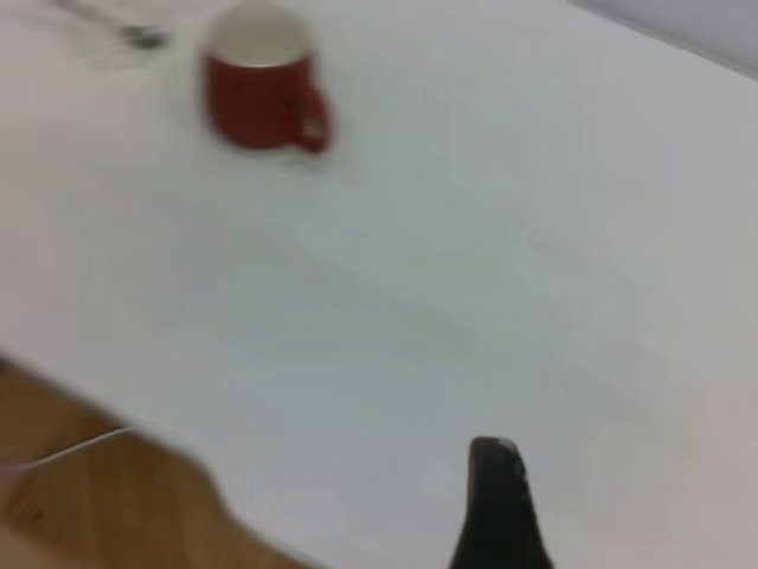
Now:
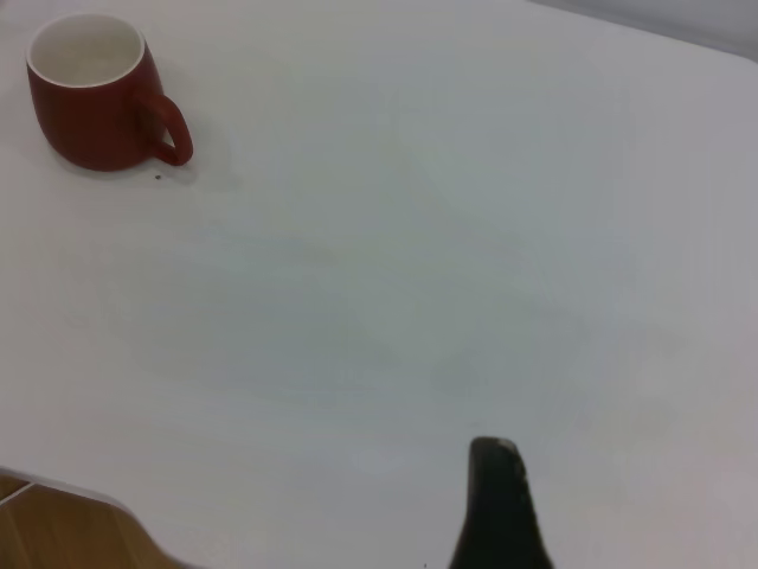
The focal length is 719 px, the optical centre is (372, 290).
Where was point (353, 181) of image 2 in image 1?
[478, 199]
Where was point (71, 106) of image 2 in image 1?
[232, 82]
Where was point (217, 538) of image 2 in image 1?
[287, 513]
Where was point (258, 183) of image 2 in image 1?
[386, 184]
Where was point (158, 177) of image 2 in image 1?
[292, 161]
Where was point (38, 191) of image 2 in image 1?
[185, 156]
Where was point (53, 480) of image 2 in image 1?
[149, 424]
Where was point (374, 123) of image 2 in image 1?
[510, 146]
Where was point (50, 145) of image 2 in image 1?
[203, 116]
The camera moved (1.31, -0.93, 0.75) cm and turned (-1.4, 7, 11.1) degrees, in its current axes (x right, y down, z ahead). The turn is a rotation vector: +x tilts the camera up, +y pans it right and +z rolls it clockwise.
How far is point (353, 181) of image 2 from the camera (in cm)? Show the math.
Match in image 1: (478, 199)
Lens distortion: small
With the camera's turn undone = (478, 199) rotated by (1.4, -7, -11.1) degrees = (369, 172)
Shift in x = 369 - 353 = 16 px
Pixels from centre = 369 - 372 = -3 px
Depth = (focal length · move right - pixels from centre · move ahead) / shift = (719 · 1.31 - (-3) · 0.75) / 16 = (941.89 - (-2.25)) / 16 = 944.14 / 16 = 59.0 cm
